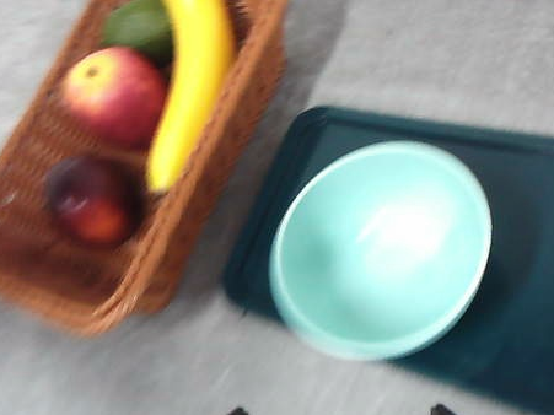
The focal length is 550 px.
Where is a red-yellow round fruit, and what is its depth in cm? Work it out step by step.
Pixel: (113, 96)
Endpoints: (95, 134), (133, 51)
Apparent size = √((133 − 95)² + (134 − 51)²) = 91 px
True size ≈ 7.0 cm
Distance = focal length × true size / apparent size = 550 × 7.0 / 91 = 42.3 cm
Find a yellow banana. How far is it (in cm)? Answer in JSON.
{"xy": [188, 85], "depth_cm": 39.1}
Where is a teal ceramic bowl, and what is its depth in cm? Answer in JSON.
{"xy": [378, 248], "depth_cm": 35.7}
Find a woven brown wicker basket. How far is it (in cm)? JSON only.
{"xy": [20, 251], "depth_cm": 45.5}
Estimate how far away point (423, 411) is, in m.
0.319
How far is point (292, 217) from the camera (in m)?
0.327
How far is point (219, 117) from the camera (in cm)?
37.1
